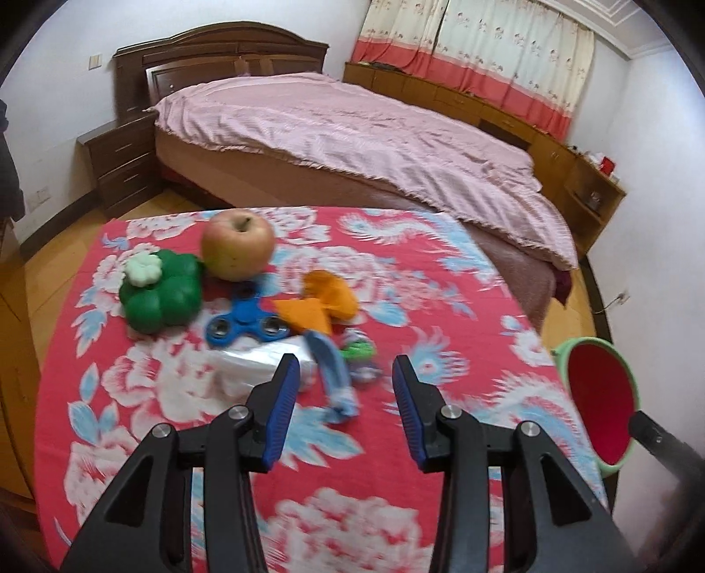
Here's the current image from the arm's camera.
The spot at (397, 481) appears at a camera distance of 158 mm.
Looking through the camera, the spot at (427, 428) is about 73 mm away.
The spot at (445, 117) is farther from the camera than the spot at (329, 255) by 1342 mm.
The distance between the camera and the spot at (389, 448) comes out to 175 mm.
The distance between the camera and the spot at (424, 64) comes out to 2161 mm.
From the lens, the spot at (139, 165) is about 1019 mm away.
